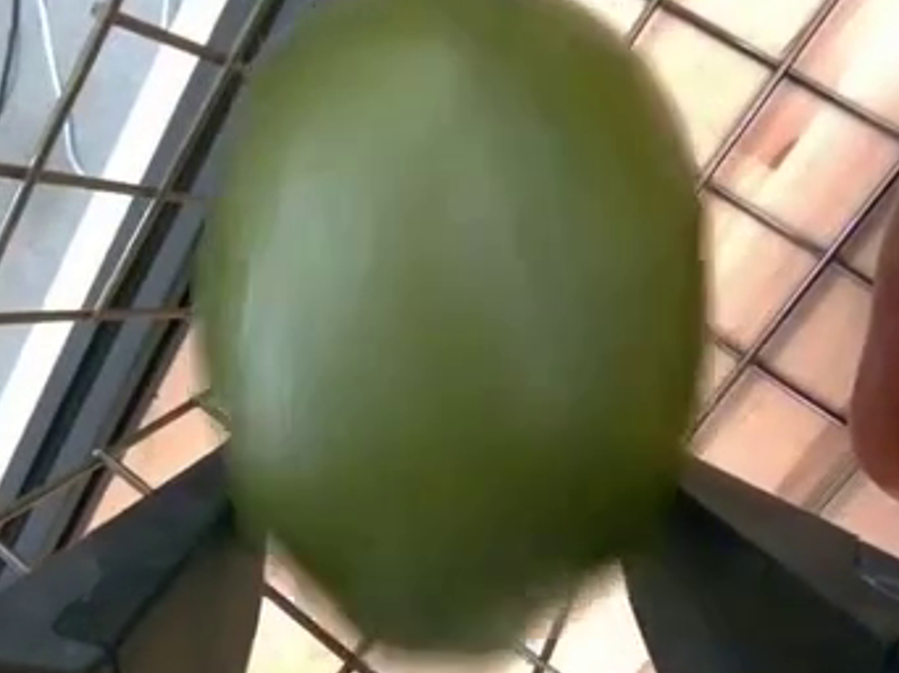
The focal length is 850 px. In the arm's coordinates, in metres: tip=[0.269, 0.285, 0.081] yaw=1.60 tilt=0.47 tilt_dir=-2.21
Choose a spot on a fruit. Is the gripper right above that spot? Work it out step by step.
Fruit: at (448, 287)
Going straight down, the gripper lands at: (443, 468)
Gap right in the image ~ 0.013 m
Gap up in the image ~ 0.024 m
Image right, in the arm's axes = (cos(yaw), sin(yaw)) = (cos(1.60), sin(1.60)) = (-0.029, 1.000)
Image up, in the arm's axes = (-sin(yaw), cos(yaw)) = (-1.000, -0.029)
Move = gap right * image right + gap up * image up = 0.013 * (-0.029, 1.000) + 0.024 * (-1.000, -0.029) = (-0.024, 0.012) m
Goal = tip + move = (0.269, 0.285) + (-0.024, 0.012) = (0.245, 0.297) m
Distance to move = sqrt((-0.024)**2 + 0.012**2) = 0.027 m
Lined up (within 0.02 m)? 0.027 >= 0.02, so no
